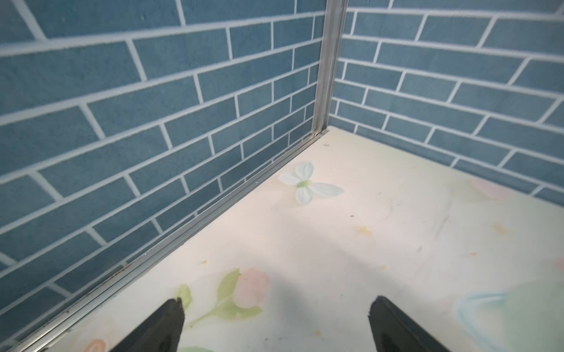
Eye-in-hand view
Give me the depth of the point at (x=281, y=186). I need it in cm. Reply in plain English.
Measured from the camera, the point at (x=281, y=186) is 35.1 cm away.

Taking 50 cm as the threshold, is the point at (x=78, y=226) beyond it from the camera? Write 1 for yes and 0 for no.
0

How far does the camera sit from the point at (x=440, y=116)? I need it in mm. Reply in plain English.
The distance between the lens and the point at (x=440, y=116) is 369 mm.

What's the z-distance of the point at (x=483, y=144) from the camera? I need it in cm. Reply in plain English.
From where the picture was taken, the point at (x=483, y=144) is about 34.9 cm away.

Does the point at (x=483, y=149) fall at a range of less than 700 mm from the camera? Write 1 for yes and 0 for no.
1

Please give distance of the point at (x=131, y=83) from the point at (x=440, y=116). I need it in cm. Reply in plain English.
Measured in 3D, the distance from the point at (x=131, y=83) to the point at (x=440, y=116) is 48.9 cm.

